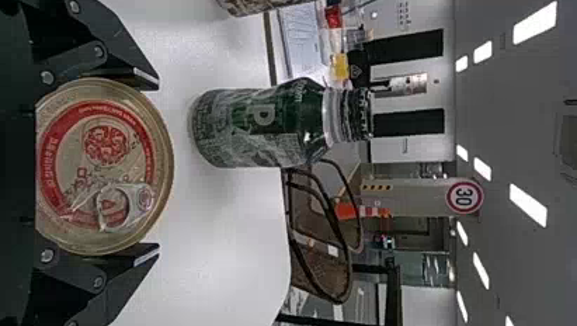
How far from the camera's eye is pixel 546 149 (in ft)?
11.676

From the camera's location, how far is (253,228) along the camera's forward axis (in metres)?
0.289

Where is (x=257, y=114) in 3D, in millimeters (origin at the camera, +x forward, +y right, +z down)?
(211, -21, -33)

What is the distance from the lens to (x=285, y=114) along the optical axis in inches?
8.06

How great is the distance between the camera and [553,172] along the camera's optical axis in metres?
3.452

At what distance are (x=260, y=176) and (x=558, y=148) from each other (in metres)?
4.296

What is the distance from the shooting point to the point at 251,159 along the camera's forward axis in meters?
0.227

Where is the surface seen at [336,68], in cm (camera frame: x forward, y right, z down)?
(114.6, 17.9, -35.7)

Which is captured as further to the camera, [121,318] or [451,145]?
[451,145]

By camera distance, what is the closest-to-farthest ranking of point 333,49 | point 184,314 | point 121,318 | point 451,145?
1. point 121,318
2. point 184,314
3. point 333,49
4. point 451,145

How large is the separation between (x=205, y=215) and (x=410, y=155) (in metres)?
8.263

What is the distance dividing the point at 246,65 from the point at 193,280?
196 mm

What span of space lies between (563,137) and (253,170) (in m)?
4.229

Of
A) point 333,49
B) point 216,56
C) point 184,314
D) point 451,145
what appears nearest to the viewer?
point 184,314

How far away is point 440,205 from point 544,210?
3.749 feet

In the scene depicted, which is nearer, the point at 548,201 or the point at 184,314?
the point at 184,314

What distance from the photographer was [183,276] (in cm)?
19.8

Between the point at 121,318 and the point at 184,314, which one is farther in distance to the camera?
the point at 184,314

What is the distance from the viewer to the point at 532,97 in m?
3.815

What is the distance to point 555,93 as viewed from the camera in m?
3.375

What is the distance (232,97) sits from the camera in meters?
0.221

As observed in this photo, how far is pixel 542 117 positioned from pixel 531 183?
35.12 inches

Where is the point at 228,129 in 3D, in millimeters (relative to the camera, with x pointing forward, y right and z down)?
(216, -43, -23)
